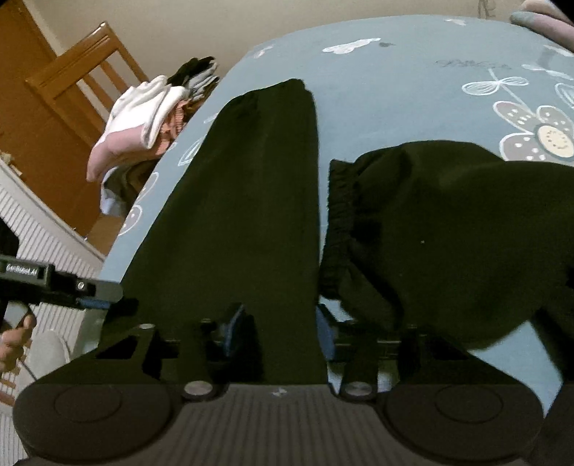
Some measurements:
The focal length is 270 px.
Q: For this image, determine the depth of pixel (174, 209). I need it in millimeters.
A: Close to 247 mm.
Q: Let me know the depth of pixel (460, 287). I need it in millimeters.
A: Somewhere near 111 mm.
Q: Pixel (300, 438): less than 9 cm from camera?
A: Yes
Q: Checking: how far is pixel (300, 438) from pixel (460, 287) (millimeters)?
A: About 111 mm.
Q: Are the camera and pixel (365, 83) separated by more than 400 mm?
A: No
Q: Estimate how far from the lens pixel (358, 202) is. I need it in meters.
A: It's about 0.166 m away.
